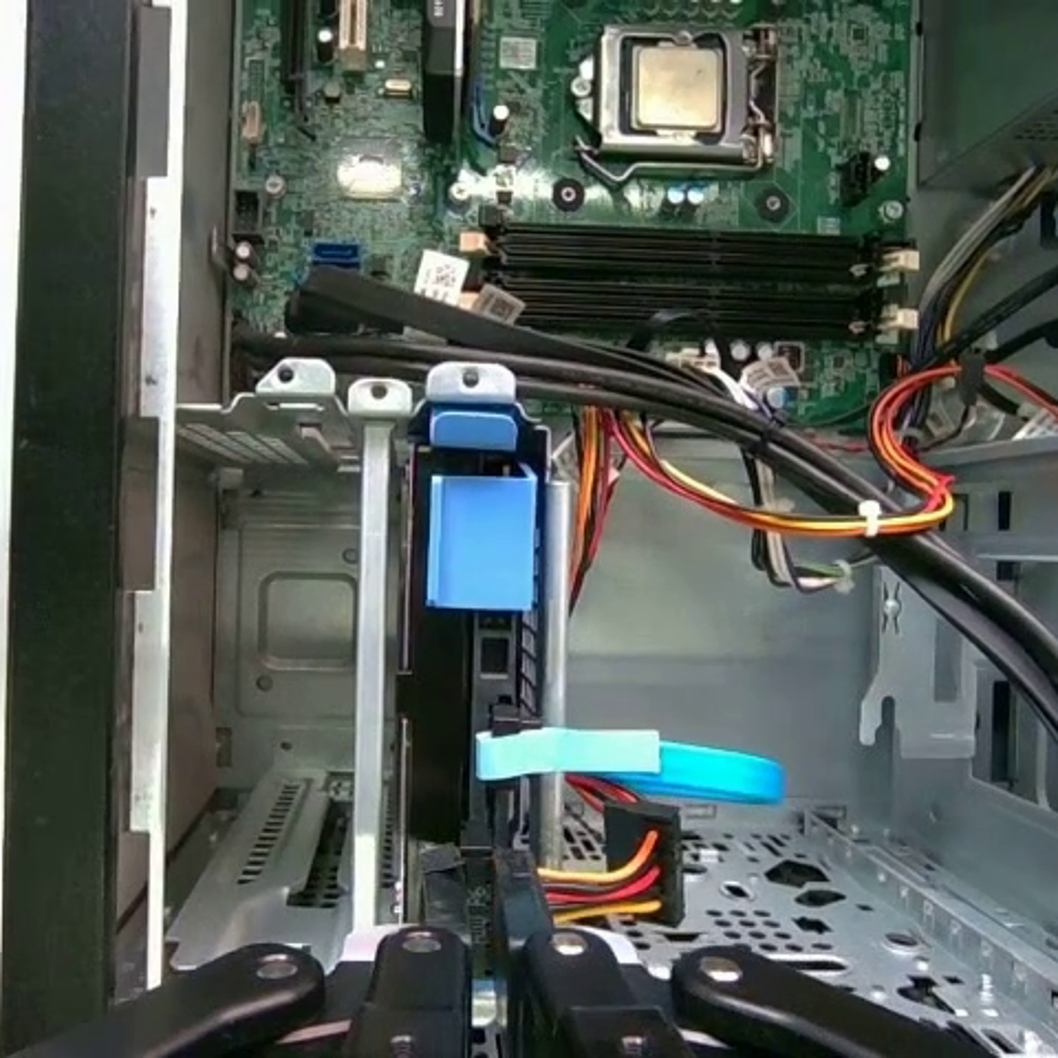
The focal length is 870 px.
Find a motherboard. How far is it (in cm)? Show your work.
Location: (624, 159)
Endpoints: (234, 212), (904, 212)
Size in pixels = 904 − 234 = 670 px
True size ≈ 24.2 cm
Distance = focal length × true size / size in pixels = 870 × 24.2 / 670 = 31.4 cm
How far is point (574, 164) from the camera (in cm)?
31.3
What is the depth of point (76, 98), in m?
0.152
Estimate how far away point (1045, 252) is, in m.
0.324
